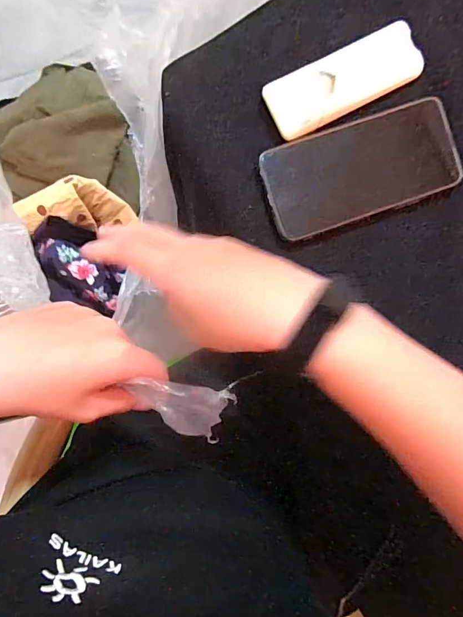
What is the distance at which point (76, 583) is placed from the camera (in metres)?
0.17

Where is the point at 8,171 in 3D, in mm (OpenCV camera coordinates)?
(-394, -229, 688)

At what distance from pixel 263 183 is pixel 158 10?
7.38 inches

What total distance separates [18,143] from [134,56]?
379mm

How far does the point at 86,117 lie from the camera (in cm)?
74.7

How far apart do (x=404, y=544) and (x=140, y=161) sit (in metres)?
0.45

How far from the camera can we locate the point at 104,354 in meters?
0.25

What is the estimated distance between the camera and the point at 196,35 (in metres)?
0.42

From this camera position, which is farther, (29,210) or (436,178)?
(29,210)

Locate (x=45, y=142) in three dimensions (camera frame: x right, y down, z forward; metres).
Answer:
(-0.336, -0.281, 0.717)

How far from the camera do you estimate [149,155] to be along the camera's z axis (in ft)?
1.44

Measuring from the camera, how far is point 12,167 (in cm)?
69.0

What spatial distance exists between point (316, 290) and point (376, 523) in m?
0.27

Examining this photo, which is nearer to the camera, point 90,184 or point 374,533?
point 374,533

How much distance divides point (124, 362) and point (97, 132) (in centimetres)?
65.3

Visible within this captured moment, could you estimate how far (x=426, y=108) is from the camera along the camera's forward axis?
0.40 metres

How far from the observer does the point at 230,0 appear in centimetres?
40.5

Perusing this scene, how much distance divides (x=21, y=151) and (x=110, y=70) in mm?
361

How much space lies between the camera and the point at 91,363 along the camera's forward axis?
24.0 cm

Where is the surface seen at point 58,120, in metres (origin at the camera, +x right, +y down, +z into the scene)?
(-0.311, -0.315, 0.719)

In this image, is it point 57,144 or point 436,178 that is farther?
point 57,144
